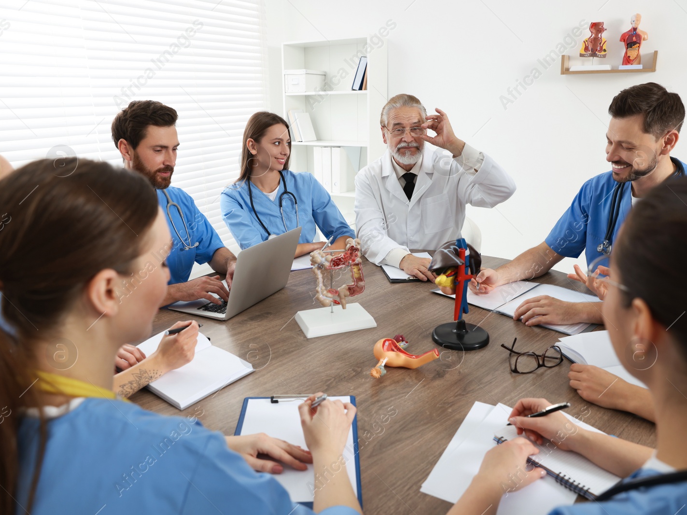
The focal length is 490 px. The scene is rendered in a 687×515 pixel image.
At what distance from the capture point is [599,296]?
1.69 meters

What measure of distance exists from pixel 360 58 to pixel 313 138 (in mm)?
870

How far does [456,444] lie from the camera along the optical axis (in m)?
1.06

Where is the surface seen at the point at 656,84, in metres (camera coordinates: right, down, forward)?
(1.30, -0.71, 2.00)

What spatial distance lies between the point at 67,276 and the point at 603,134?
3.45 metres

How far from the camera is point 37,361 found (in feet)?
2.49

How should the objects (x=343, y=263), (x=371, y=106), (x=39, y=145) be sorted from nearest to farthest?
(x=343, y=263), (x=39, y=145), (x=371, y=106)

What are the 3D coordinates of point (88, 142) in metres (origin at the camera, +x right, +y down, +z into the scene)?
(-1.72, -0.77, 3.32)

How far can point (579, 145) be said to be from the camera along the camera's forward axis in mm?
3376

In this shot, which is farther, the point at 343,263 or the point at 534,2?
the point at 534,2

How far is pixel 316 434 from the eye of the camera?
1.00 metres

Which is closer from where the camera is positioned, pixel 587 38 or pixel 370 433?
pixel 370 433

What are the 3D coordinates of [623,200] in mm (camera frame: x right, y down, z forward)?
(1234, -253, 2132)

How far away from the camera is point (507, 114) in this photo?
3.63 meters

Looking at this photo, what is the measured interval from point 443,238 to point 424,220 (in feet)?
0.51

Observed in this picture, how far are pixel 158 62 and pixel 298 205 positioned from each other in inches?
68.9

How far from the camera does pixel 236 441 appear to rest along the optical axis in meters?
1.02

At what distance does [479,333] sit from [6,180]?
4.17ft

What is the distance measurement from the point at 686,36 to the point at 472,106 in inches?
54.2

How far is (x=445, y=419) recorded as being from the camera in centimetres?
115

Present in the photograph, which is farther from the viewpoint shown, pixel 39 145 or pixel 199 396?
pixel 39 145

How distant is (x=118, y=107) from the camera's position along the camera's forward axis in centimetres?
344

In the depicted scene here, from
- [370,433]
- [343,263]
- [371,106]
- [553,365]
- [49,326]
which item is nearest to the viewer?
[49,326]
